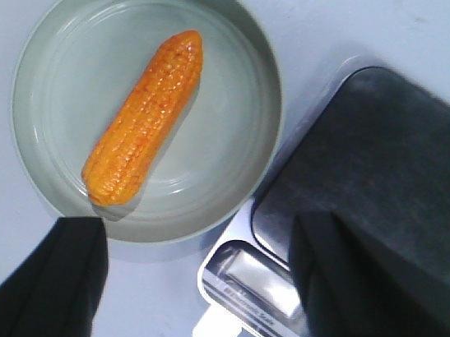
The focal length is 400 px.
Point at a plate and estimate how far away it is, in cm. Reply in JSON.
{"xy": [90, 47], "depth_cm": 30.9}
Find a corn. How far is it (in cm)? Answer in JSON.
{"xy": [114, 173], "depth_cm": 27.0}
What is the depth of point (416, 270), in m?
0.081
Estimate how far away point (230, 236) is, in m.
0.285
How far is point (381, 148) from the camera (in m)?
0.262
